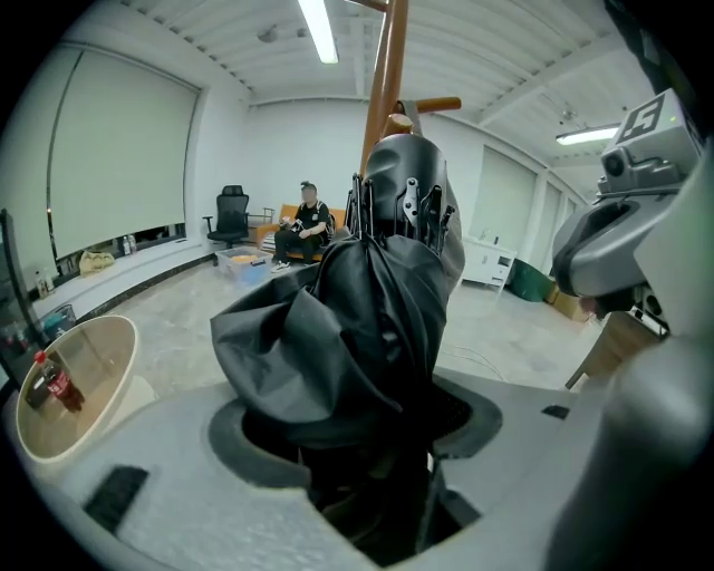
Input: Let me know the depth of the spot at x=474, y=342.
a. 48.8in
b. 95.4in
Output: a
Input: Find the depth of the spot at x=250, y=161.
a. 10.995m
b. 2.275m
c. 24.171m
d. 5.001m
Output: b
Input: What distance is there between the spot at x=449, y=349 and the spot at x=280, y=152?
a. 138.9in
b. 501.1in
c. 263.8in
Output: a
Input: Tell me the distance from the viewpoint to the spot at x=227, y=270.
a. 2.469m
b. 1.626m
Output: b
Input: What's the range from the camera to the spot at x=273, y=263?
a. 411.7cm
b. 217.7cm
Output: b
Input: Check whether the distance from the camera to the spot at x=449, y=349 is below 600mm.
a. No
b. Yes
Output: a
